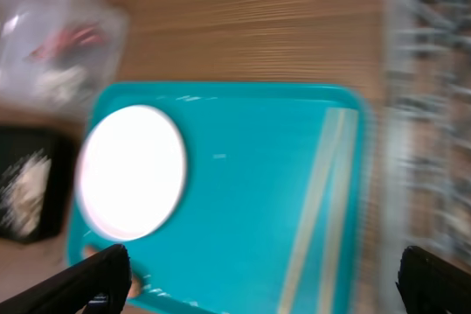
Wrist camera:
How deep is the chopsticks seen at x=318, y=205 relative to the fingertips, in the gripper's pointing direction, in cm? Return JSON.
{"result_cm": 19.4}

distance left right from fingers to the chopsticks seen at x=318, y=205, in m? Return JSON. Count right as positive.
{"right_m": 0.059}

